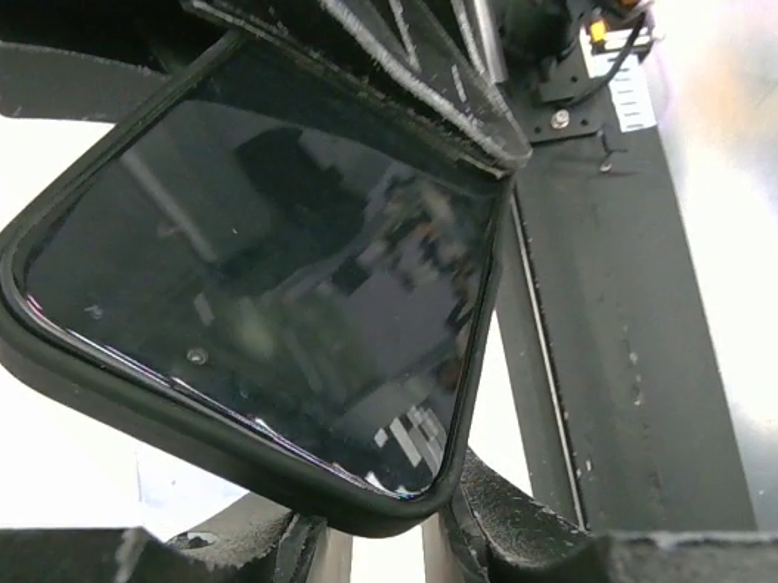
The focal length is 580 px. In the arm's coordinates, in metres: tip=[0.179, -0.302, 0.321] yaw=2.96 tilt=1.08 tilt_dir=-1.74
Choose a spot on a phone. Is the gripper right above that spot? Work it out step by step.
Phone: at (251, 284)
Spot straight below the gripper: (392, 429)
Gap right in the image ≈ -0.021 m
Gap up in the image ≈ 0.018 m
Image right, in the arm's axes = (cos(yaw), sin(yaw)) = (cos(2.96), sin(2.96)) = (-0.984, 0.181)
Image up, in the arm's axes = (-sin(yaw), cos(yaw)) = (-0.181, -0.984)
Move = gap right × image right + gap up × image up = -0.021 × (-0.984, 0.181) + 0.018 × (-0.181, -0.984) = (0.017, -0.022) m
Goal = tip + move = (0.179, -0.302) + (0.017, -0.022) = (0.196, -0.324) m
Distance to move = √(0.017² + (-0.022)²) = 0.028 m
Lined up (within 0.02 m)? 0.028 ≥ 0.02, so no
